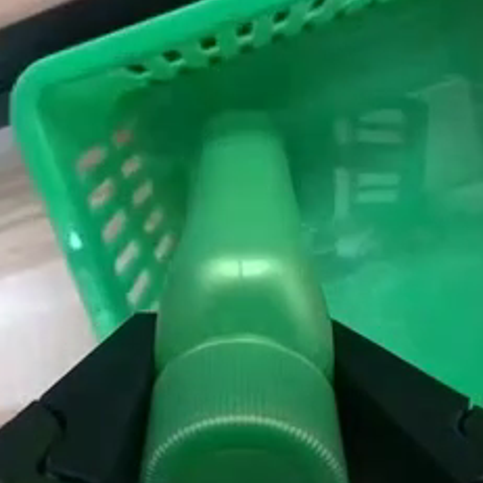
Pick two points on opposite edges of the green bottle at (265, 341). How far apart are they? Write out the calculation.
True size ≈ 2.2 cm
Edges: (156, 354), (331, 334)
Size in pixels = √((331 - 156)² + (354 - 334)²) = 176 px
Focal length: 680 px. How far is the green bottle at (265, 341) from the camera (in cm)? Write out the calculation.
Depth = focal length × true size / size in pixels = 680 × 2.2 / 176 = 8.5 cm
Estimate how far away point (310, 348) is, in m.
0.084
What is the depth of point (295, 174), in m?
0.167
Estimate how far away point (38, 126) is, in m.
0.110
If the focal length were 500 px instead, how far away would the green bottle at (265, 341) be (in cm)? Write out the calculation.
Depth = focal length × true size / size in pixels = 500 × 2.2 / 176 = 6.2 cm
